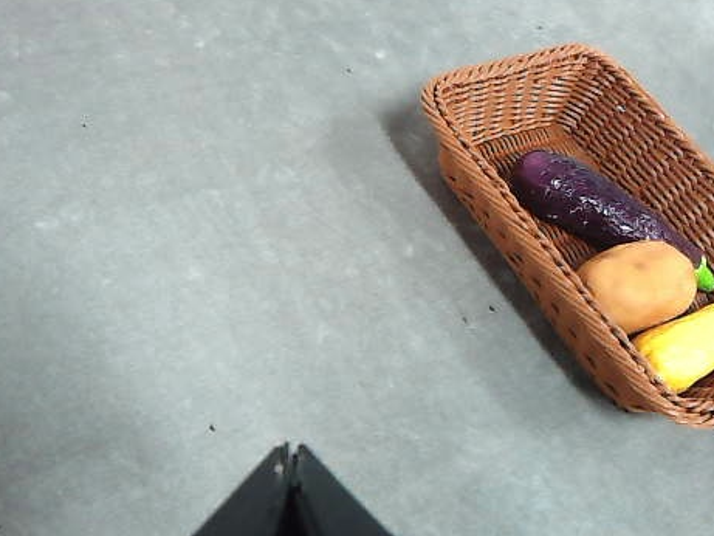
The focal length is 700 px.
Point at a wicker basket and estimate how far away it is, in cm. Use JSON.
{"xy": [566, 99], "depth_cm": 57.4}
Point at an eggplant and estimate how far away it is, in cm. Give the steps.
Pixel: (573, 197)
Edge pixels: (516, 167), (708, 265)
Apparent size = sqrt((708 - 516)^2 + (265 - 167)^2) = 216 px
Actual size ≈ 14.5 cm
Distance from the camera = focal length * actual size / apparent size = 700 * 14.5 / 216 = 47.0 cm
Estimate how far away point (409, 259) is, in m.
0.493
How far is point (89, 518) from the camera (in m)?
0.359
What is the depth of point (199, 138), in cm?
51.3
